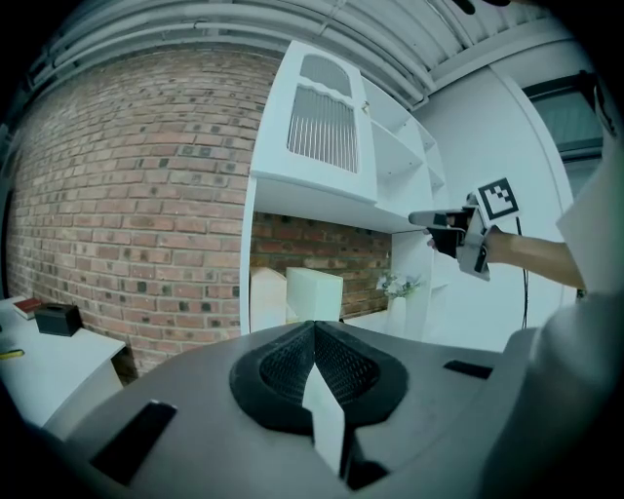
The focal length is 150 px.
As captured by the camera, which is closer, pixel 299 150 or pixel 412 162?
pixel 299 150

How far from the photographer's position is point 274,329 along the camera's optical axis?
0.095 metres

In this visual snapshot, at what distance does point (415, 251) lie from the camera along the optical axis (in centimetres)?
60.4

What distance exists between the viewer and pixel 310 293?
293 millimetres

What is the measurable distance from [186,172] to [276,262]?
1.621ft

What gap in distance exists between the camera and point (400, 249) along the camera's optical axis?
0.689 meters

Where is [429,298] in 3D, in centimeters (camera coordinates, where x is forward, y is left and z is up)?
(52.6, -50.7, -21.7)

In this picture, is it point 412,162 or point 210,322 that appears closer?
point 210,322

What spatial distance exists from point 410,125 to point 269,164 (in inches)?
34.09

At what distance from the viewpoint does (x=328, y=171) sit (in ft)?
0.948

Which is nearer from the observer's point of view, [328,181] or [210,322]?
[328,181]

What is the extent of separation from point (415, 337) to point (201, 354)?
2.638 feet

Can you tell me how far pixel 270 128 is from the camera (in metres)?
0.237

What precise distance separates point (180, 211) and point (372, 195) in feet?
2.036

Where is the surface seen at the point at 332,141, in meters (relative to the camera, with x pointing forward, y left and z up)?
(0.306, -0.048, 0.257)

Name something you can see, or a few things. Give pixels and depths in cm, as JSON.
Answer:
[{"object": "door", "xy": [327, 121], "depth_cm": 30.0}]

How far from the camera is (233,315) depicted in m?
0.487

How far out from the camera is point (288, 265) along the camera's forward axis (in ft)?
1.898
